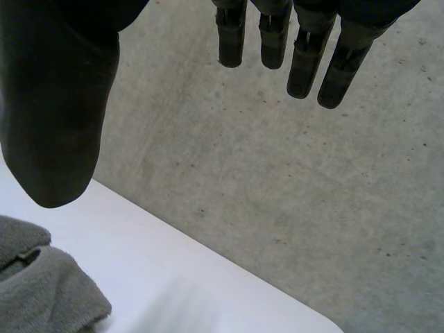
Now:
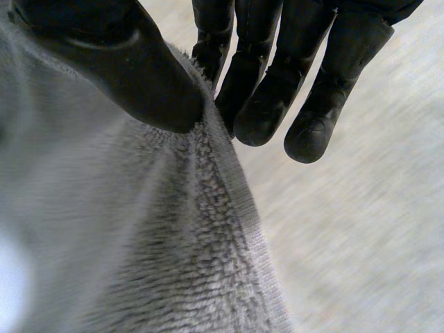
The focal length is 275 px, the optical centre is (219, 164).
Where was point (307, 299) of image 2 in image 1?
[275, 224]
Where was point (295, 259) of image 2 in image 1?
[258, 198]
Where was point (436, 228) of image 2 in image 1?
[352, 141]
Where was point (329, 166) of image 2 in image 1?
[263, 116]
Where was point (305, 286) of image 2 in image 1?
[271, 216]
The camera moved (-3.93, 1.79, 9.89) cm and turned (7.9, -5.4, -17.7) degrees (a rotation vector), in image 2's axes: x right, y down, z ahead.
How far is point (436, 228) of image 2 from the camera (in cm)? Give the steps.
Match in image 1: (352, 141)
Lens distortion: small
Corrected for the turn = (352, 141) rotated by (-7.9, 5.4, 17.7) degrees = (381, 226)
Parallax in x = 381 - 436 = -55 px
Pixels from centre = 381 - 219 = 162 px
Depth = (focal length * move right - pixels from centre * move ahead) / parallax = (275 * (-3.93) - 162 * 9.89) / (-55) = (-1080.75 - 1602.18) / (-55) = -2682.93 / (-55) = 48.8 cm
